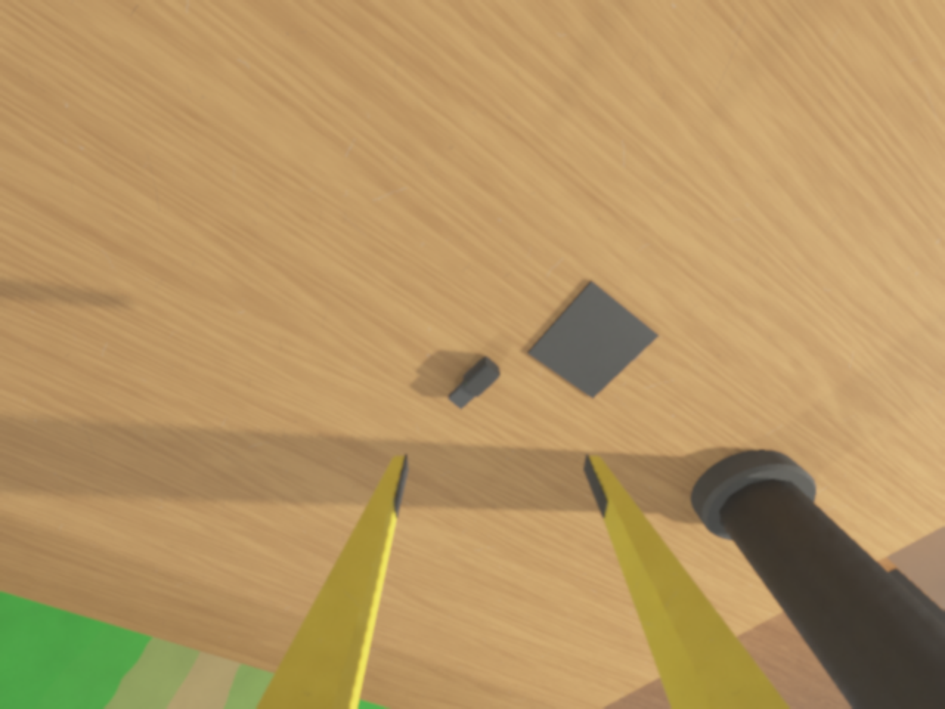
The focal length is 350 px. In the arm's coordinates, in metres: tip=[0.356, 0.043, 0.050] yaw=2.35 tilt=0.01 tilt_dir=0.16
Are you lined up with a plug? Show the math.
Plug: pixel (474, 381)
Spot straight below the gripper: (487, 345)
Offset right in the image ≈ -0.008 m
Offset up in the image ≈ -0.020 m
Image right, in the arm's axes = (cos(yaw), sin(yaw)) = (cos(2.35), sin(2.35)) = (-0.703, 0.711)
Image up, in the arm's axes = (-sin(yaw), cos(yaw)) = (-0.711, -0.703)
Move = offset right × image right + offset up × image up = -0.008 × (-0.703, 0.711) + (-0.020) × (-0.711, -0.703) = (0.020, 0.008) m
Goal = tip + move = (0.356, 0.043) + (0.020, 0.008) = (0.376, 0.051) m
Length of the move = √(0.020² + 0.008²) = 0.022 m
Lined up (within 0.02 m)? 0.022 ≥ 0.02, so no
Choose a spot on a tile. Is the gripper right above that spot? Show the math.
Tile: pixel (592, 340)
Spot straight below the gripper: (487, 345)
Offset right in the image ≈ 0.074 m
Offset up in the image ≈ 0.006 m
Image right, in the arm's axes = (cos(yaw), sin(yaw)) = (cos(2.35), sin(2.35)) = (-0.703, 0.711)
Image up, in the arm's axes = (-sin(yaw), cos(yaw)) = (-0.711, -0.703)
Move = offset right × image right + offset up × image up = 0.074 × (-0.703, 0.711) + 0.006 × (-0.711, -0.703) = (-0.056, 0.048) m
Goal = tip + move = (0.356, 0.043) + (-0.056, 0.048) = (0.300, 0.091) m
Length of the move = √((-0.056)² + 0.048²) = 0.074 m
Lined up (within 0.02 m)? 0.074 ≥ 0.02, so no
